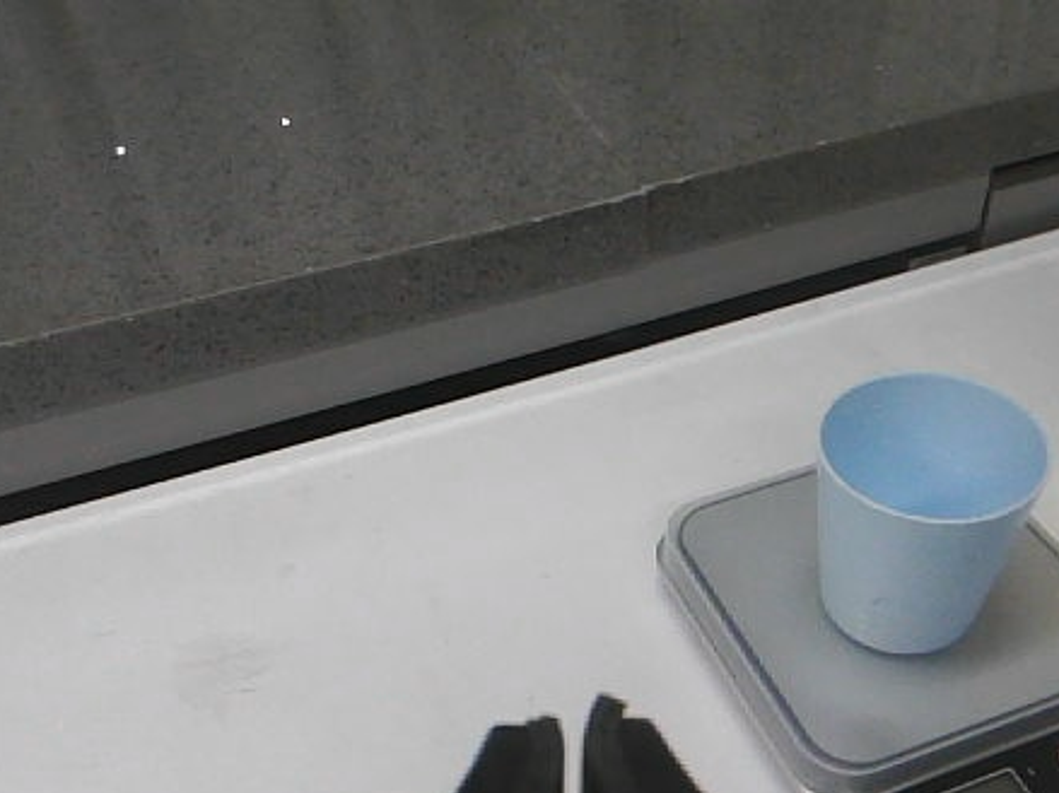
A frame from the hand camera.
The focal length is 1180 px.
(1) A hand reaching in from which edge of the photo is more likely to knock the cup, right or left? Answer in JSON.
Solution: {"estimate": "right"}
(2) Sliding the camera sideways to get the cup out of the shot quickest, which way should it move, right or left? Answer in JSON.
Solution: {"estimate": "left"}
(3) Cropping away the half of the image without the scale at (995, 777), which half would be kept, right or left? Answer in JSON.
Solution: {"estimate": "right"}
